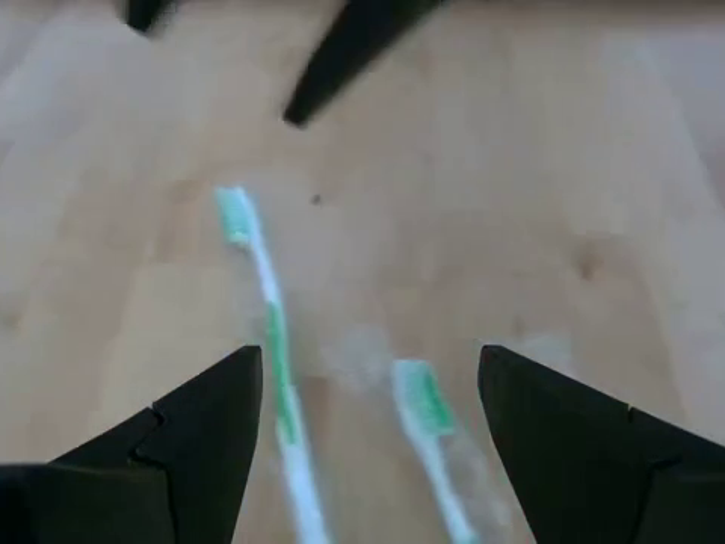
**Pixel x=334, y=89 — depth (mm)?**
approx. 104 millimeters

**Would you say pixel x=260, y=503 sits under 410 millimeters away from the camera?**
yes

**Which of pixel x=417, y=70 and pixel x=178, y=423 is at the front, depth-wise?**
pixel x=178, y=423

**Give the depth of pixel x=53, y=58 relative to the camera. I need it in mm.**
approx. 298 millimeters

